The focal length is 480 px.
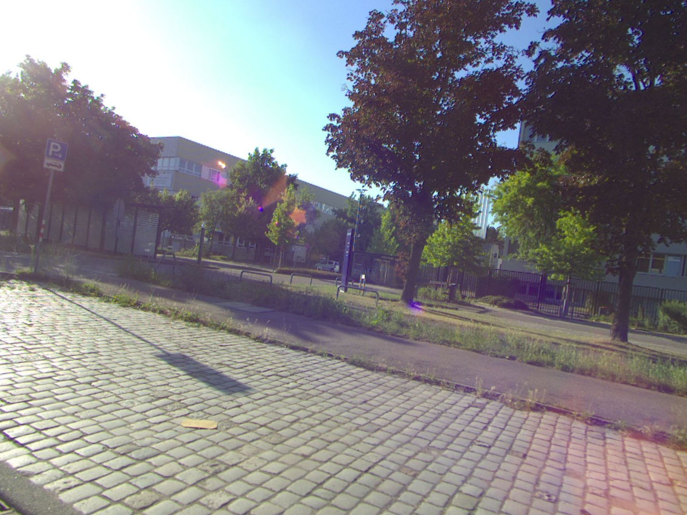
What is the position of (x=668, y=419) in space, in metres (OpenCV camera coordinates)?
(3.91, 1.88, 5.85)

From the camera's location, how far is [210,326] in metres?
8.57

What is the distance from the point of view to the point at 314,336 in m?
8.56

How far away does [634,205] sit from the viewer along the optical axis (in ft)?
43.8

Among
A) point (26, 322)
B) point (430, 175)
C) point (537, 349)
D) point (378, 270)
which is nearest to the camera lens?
point (26, 322)

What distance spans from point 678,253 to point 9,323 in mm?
46365

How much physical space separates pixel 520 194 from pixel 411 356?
38722mm

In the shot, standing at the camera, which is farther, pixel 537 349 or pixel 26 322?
pixel 537 349

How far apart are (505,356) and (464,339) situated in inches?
47.8

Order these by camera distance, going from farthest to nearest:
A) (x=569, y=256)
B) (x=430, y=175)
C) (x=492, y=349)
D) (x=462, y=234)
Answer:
1. (x=462, y=234)
2. (x=569, y=256)
3. (x=430, y=175)
4. (x=492, y=349)

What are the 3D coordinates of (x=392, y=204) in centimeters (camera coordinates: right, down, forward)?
(171, -176, 1689)

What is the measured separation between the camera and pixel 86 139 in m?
22.9

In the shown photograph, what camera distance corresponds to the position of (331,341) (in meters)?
8.26

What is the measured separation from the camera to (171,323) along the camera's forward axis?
28.2ft

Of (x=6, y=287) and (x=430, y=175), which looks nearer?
(x=6, y=287)

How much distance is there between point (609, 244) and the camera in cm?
1443

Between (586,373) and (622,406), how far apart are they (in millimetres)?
1938

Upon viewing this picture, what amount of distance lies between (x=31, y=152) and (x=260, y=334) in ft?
81.2

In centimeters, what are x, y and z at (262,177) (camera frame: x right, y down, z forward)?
(-1003, -947, 5982)

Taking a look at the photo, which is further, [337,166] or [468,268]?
[468,268]

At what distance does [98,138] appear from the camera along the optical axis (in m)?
23.8

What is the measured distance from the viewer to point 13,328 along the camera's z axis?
6.49m

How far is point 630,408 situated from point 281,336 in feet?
16.6
